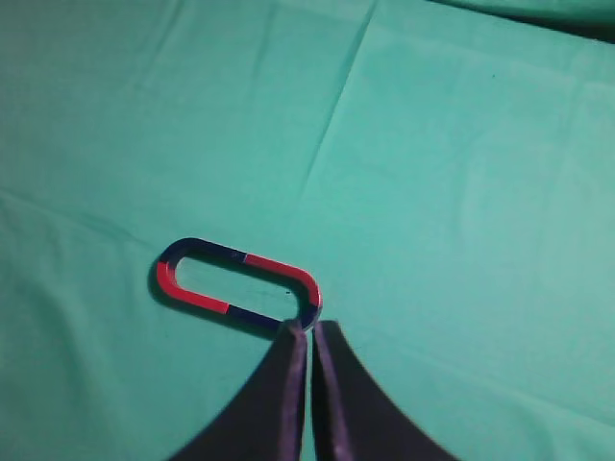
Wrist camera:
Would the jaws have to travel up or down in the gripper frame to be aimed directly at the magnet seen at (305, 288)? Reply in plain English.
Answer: For pointing at the magnet seen at (305, 288), the required vertical shift in the end effector's frame is down.
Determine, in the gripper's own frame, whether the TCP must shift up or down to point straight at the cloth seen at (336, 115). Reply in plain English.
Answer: For pointing at the cloth seen at (336, 115), the required vertical shift in gripper coordinates is down.
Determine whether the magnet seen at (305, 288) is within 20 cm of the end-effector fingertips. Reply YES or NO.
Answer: NO.
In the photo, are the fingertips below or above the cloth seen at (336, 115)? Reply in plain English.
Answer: In the photo, the fingertips are below the cloth seen at (336, 115).
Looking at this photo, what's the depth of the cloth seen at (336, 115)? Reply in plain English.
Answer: The cloth seen at (336, 115) sits 54.1 cm from the camera.
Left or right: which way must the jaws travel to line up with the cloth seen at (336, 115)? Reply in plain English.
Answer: To line up with the cloth seen at (336, 115), the gripper must shift right.
